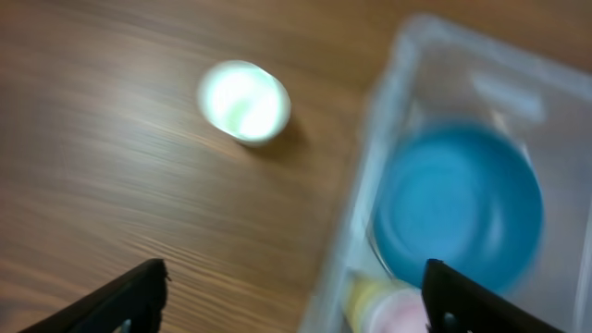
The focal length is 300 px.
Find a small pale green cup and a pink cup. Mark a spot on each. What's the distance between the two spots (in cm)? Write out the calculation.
Small pale green cup: at (242, 102), depth ≈ 30.6 cm
Pink cup: at (398, 310), depth ≈ 24.2 cm
Difference across the image ≈ 22.8 cm
Depth difference = 30.6 - 24.2 = 6.4 cm
Straight-line distance = √(difference across the image² + depth difference²) = √(22.8² + 6.4²) = 23.7 cm
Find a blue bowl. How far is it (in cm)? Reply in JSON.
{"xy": [459, 208], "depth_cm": 37.5}
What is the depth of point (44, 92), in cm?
36.3
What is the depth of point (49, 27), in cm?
37.4
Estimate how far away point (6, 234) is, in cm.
33.7
